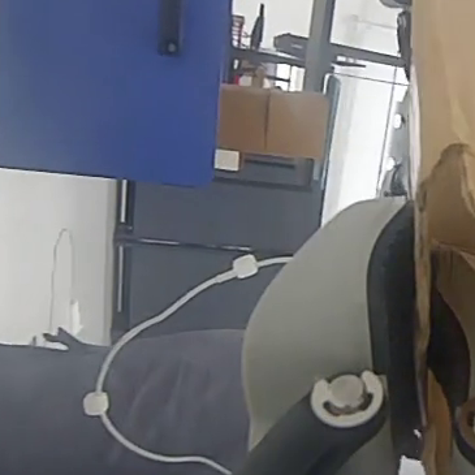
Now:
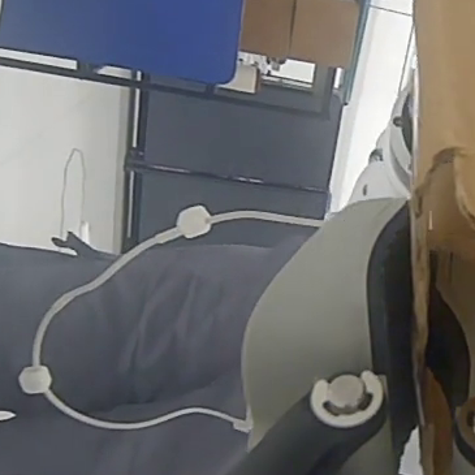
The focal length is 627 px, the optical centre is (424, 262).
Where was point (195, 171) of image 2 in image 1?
[186, 242]
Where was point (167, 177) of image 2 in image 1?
[157, 249]
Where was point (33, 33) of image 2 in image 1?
[24, 154]
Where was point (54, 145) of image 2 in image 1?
[44, 226]
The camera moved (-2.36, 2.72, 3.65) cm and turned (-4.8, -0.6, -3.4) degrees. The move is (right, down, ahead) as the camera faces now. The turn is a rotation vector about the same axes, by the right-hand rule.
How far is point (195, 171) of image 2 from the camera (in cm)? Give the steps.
In image 1: (186, 242)
Lens distortion: small
Corrected for the turn = (186, 242) rotated by (4.8, 0.6, 3.4) degrees = (195, 175)
Shift in y = 175 - 171 = 4 px, too small to triangulate
Depth ≈ 431.7 cm
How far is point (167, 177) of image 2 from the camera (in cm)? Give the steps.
In image 1: (157, 249)
Lens distortion: small
Corrected for the turn = (157, 249) rotated by (4.8, 0.6, 3.4) degrees = (166, 181)
Shift in y = 181 - 177 = 4 px, too small to triangulate
Depth ≈ 432.9 cm
